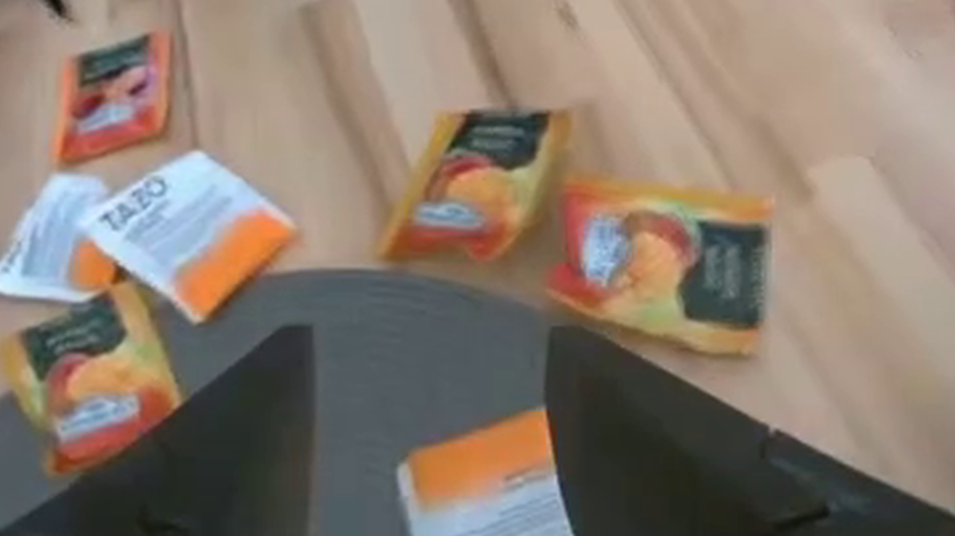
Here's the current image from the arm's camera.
**If the mango sachet at 664,266 shifted slightly left in the frame, would the horizontal distance between the mango sachet at 664,266 and the orange tea sachet at 481,173 shrink? Return JSON.**
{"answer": "yes"}

**Suppose the image is mirrored top-to-bottom; is the orange tea sachet at 481,173 then positioned higher in it than the mango sachet at 664,266? Return JSON.**
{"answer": "no"}

**If the orange tea sachet at 481,173 and the mango sachet at 664,266 exchange spots in this image, where does the orange tea sachet at 481,173 sit relative to the mango sachet at 664,266, left or right? Return JSON.**
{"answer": "right"}

**Which of the mango sachet at 664,266 or the orange tea sachet at 481,173 would a wiper moving upward from the image's bottom border reach sooner? Return JSON.**
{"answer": "the mango sachet"}

